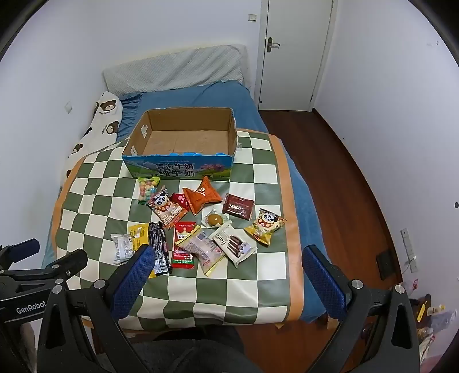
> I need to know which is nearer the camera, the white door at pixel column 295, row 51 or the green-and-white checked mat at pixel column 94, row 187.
The green-and-white checked mat sits closer.
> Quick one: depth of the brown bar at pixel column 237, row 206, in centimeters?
52.3 centimeters from the camera.
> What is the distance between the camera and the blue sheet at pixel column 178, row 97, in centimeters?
It's about 138.0 centimeters away.
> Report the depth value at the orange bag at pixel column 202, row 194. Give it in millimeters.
506 millimeters or so.
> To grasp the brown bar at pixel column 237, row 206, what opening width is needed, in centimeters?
It measures about 6.1 centimeters.
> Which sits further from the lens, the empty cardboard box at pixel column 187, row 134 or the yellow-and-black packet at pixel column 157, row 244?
That's the empty cardboard box.
